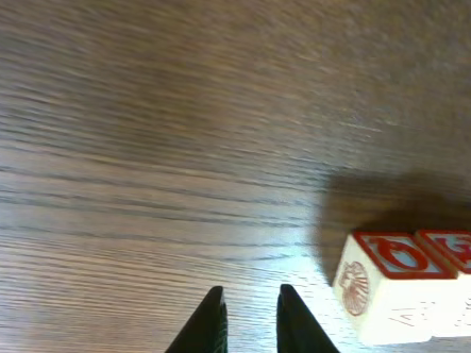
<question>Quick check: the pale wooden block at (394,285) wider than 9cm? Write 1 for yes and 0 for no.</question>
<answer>0</answer>
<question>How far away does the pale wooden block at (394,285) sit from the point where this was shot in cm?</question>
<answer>Roughly 12cm from the viewpoint.</answer>
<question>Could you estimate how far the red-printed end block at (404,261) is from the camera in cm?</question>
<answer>Roughly 13cm from the viewpoint.</answer>
